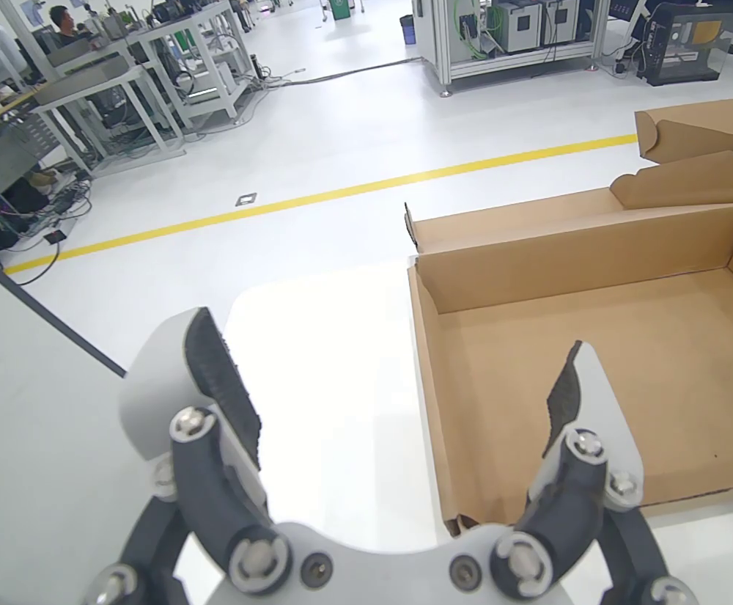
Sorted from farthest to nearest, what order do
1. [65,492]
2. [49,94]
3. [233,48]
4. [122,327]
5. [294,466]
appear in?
[233,48] → [49,94] → [122,327] → [65,492] → [294,466]

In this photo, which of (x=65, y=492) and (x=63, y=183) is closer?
(x=65, y=492)

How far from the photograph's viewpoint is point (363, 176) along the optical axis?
2107 millimetres

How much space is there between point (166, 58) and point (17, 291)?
12.274ft

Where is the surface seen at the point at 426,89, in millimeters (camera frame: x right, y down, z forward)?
(483, -1723, 2882)

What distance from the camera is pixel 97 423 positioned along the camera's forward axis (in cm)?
50.6

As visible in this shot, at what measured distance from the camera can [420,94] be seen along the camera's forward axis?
112.04 inches

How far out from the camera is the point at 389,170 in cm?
208.8

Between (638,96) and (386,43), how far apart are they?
9.622 feet

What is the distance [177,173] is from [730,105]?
3202 millimetres

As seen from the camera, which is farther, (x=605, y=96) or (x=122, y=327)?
(x=605, y=96)

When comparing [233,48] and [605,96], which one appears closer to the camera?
[605,96]

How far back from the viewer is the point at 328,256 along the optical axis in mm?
1662

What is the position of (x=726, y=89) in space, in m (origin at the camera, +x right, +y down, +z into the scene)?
(2.285, -1.376, 1.967)

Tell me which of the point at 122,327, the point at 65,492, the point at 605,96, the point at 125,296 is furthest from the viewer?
the point at 605,96

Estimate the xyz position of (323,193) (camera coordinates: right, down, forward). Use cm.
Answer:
(-24.4, -62.0, 206.9)

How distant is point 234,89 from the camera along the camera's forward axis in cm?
345.7

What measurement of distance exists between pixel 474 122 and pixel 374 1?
4.853 m

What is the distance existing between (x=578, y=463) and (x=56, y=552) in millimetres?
603

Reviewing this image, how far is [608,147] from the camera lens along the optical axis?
5.814 feet

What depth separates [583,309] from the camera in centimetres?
31.7

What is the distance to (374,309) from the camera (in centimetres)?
38.9

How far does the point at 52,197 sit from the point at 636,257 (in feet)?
13.653
